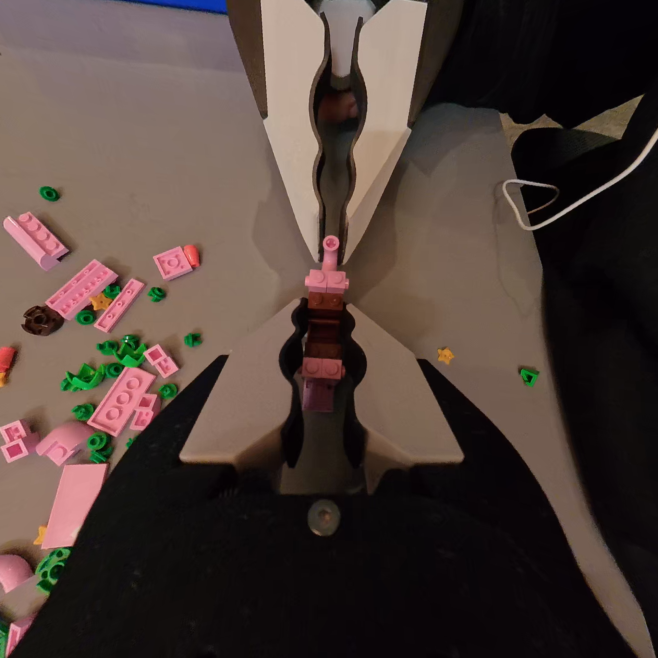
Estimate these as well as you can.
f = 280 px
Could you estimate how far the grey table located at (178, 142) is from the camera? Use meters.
0.188
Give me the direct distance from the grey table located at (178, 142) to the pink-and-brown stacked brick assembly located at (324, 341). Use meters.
0.176
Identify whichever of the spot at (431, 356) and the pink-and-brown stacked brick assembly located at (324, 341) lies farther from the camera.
spot at (431, 356)
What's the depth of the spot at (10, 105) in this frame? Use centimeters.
18.0
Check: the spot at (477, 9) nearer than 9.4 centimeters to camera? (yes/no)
no
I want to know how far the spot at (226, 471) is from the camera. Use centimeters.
6.1
